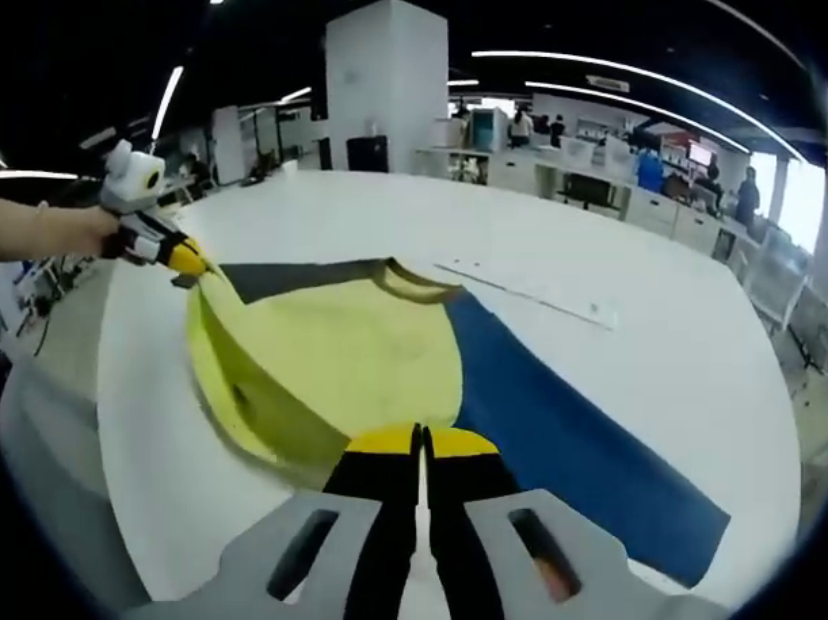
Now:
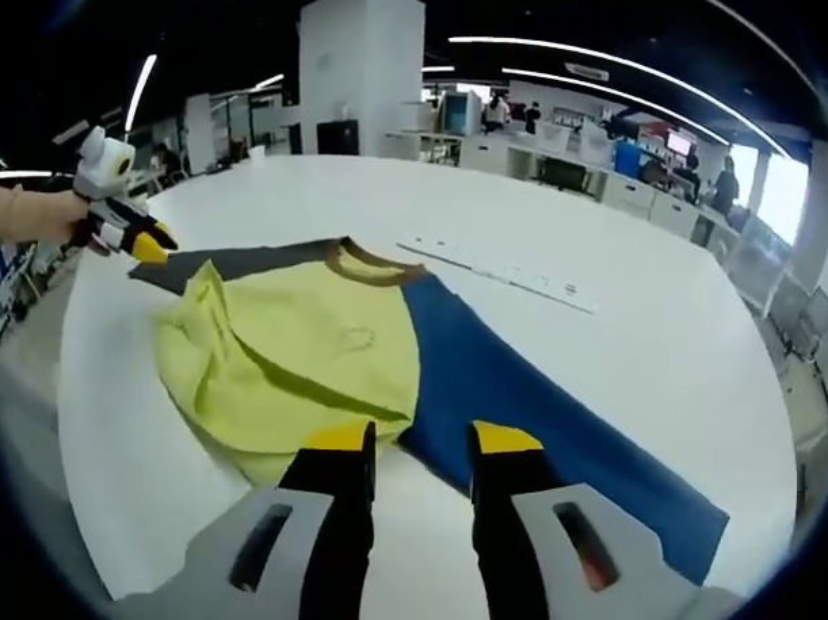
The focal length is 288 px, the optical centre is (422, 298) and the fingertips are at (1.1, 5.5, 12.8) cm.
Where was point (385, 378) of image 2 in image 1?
[432, 388]
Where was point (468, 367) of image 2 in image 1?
[504, 379]
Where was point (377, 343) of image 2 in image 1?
[424, 356]
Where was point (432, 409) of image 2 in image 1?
[476, 421]
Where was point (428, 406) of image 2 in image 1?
[471, 418]
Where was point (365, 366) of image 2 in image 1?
[414, 377]
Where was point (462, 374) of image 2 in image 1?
[500, 385]
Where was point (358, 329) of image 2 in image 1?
[406, 343]
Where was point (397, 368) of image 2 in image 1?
[441, 381]
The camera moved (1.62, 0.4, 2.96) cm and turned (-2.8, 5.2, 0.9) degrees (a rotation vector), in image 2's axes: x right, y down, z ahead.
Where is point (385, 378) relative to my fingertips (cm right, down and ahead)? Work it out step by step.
Match in image 1: (432, 388)
Lens distortion: too large to triangulate
Depth ≈ 21.3 cm
Right of the camera ≈ -2.9 cm
Down from the camera ≈ 6.1 cm
Offset = (right, down, depth) - fingertips = (-2.9, 6.1, 21.3) - (1.1, 5.5, 12.8) = (-4.0, 0.6, 8.5) cm
Between the fingers? no
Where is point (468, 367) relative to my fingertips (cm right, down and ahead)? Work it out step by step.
Match in image 1: (504, 379)
Lens distortion: small
Without the rotation = (504, 379) rotated by (2.8, -5.2, -0.9) degrees = (477, 361)
Disparity in x = 477 - 468 = 9 px, too small to triangulate
Depth ≈ 23.4 cm
Right of the camera ≈ 3.8 cm
Down from the camera ≈ 5.8 cm
Offset = (right, down, depth) - fingertips = (3.8, 5.8, 23.4) - (1.1, 5.5, 12.8) = (2.7, 0.3, 10.6) cm
Between the fingers? no
